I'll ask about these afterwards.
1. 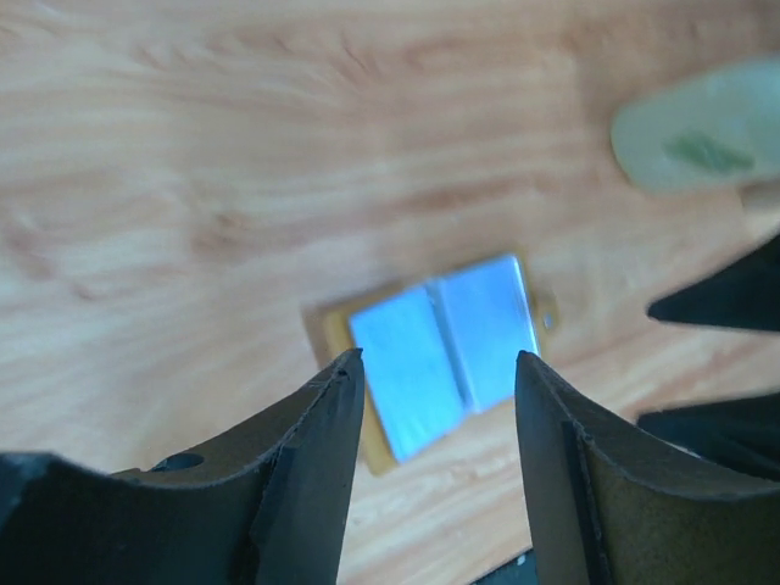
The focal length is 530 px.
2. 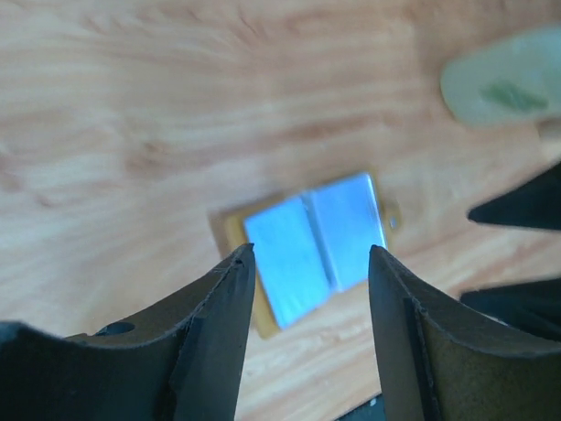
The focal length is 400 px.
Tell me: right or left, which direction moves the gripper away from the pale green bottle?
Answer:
Left.
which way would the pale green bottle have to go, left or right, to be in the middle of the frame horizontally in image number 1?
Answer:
Left.
